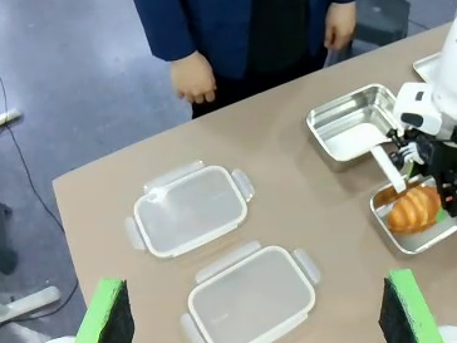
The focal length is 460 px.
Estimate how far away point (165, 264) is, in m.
0.748
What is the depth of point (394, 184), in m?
0.588
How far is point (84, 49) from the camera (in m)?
2.315
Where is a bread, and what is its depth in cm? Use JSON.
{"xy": [414, 212], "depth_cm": 68.3}
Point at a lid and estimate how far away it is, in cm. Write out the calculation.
Location: (255, 300)
Opposite edges: (200, 332), (304, 274)
Size in pixels = √((304 − 200)² + (332 − 274)²) = 119 px
True size ≈ 19.4 cm
Depth = focal length × true size / size in pixels = 460 × 19.4 / 119 = 75.0 cm
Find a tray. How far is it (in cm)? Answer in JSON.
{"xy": [409, 244], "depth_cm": 74.9}
